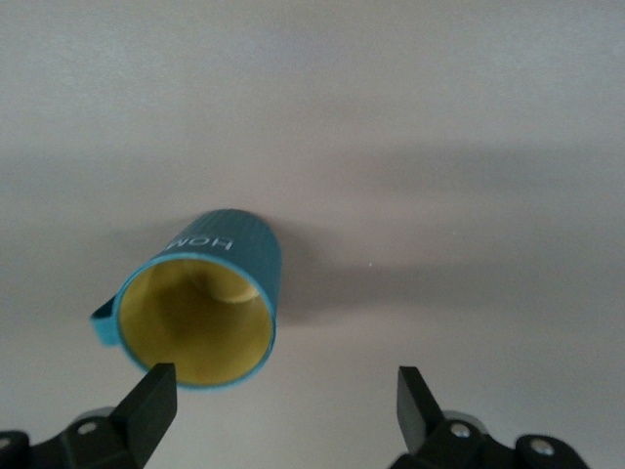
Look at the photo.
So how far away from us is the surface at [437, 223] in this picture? 271 millimeters
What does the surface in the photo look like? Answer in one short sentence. It is a plain, pale grey surface with soft shadows on it.
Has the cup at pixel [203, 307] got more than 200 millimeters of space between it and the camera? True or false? true
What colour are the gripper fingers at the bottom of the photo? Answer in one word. Black
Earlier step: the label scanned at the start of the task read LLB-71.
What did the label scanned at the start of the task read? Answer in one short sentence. The scanned label read LLB-71.
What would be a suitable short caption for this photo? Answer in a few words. Blue mug with yellow interior
